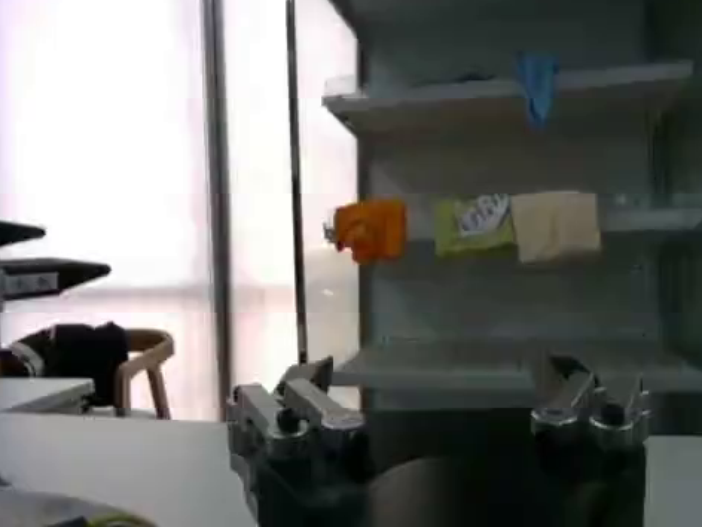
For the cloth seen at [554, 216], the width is 184 millimetres.
